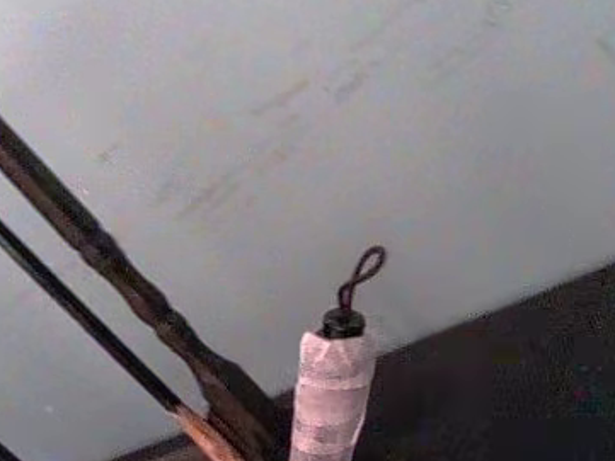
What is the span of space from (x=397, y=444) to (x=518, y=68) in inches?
8.39

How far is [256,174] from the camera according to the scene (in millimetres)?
417

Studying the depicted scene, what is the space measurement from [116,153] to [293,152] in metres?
0.119

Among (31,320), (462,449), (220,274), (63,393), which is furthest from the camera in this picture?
(63,393)

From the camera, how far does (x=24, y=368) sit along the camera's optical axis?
1.930 feet

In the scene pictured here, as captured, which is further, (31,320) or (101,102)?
(31,320)

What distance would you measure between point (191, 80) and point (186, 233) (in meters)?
0.111

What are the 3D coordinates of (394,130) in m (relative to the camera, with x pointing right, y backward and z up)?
(0.047, -0.380, 0.055)

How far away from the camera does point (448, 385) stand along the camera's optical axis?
1.288ft

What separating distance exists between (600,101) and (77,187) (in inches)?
12.74

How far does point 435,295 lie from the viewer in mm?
433

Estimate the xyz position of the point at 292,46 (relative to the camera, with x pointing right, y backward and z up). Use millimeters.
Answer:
(-9, -367, 98)

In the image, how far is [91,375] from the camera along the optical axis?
0.569 meters

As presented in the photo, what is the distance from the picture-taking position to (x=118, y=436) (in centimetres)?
61.0

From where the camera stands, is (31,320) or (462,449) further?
(31,320)

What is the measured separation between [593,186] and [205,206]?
0.231 m

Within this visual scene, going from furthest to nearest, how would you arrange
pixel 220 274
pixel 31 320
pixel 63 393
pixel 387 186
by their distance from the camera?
pixel 63 393 > pixel 31 320 > pixel 220 274 > pixel 387 186

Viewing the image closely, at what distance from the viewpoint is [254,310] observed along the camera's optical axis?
1.570 feet

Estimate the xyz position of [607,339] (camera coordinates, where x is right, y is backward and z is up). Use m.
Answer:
(0.150, -0.340, -0.055)

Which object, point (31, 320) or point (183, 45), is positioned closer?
point (183, 45)

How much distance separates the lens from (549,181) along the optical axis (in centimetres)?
37.5

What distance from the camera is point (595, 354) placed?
1.104 feet

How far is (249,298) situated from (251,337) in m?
0.038
